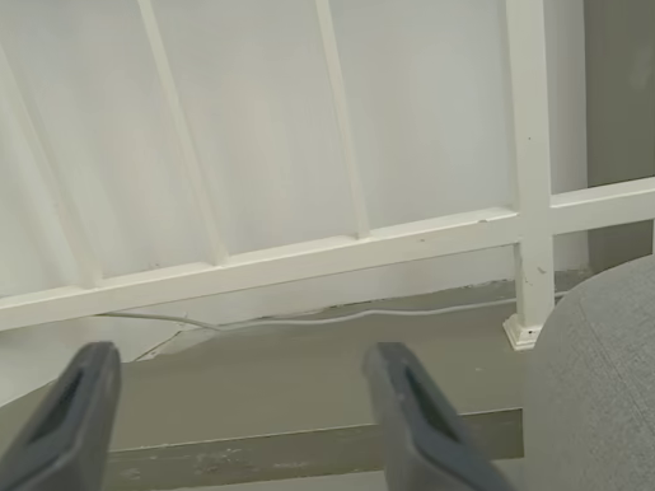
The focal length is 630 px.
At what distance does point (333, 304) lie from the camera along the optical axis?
42.98 inches

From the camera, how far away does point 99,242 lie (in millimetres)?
1068

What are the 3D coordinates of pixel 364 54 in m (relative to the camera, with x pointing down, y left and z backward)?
(-0.284, -0.051, -0.988)

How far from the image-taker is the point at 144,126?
101.5cm

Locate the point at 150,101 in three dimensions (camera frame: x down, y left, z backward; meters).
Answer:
(-0.233, 0.284, -0.999)

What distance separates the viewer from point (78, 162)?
3.337ft

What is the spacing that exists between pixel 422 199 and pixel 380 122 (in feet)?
0.467

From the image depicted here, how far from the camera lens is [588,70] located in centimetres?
99.5

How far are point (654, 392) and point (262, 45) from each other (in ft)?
2.560

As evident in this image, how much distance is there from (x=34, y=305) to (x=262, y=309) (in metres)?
0.390

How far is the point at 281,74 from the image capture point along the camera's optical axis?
997mm

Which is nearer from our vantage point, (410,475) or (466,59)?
(410,475)

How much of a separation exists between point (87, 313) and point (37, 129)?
0.267m

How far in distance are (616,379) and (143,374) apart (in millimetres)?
771

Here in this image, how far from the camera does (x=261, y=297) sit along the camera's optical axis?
1077 mm

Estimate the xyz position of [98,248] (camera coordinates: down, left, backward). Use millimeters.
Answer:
(4, 405, -1069)

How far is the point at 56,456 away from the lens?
0.247 feet

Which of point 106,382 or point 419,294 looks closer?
point 106,382

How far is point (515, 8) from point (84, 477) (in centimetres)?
74.2

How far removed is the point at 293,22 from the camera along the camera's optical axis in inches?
38.15

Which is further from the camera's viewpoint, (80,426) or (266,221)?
(266,221)
